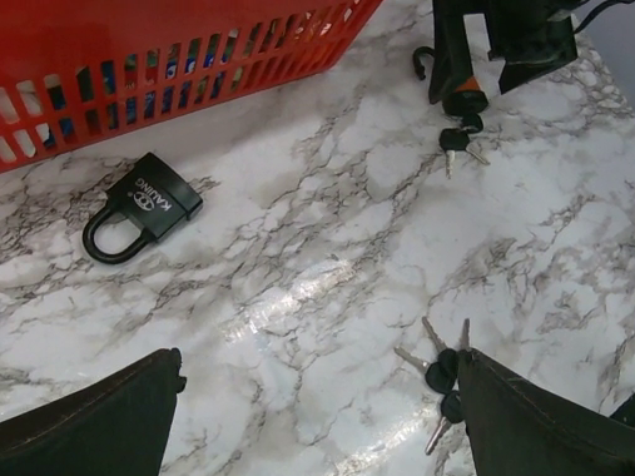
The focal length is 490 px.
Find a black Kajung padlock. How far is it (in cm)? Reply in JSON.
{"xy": [153, 197], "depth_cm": 36.9}
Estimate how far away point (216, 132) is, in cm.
42.9
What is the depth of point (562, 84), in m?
0.61
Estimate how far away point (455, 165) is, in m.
0.51
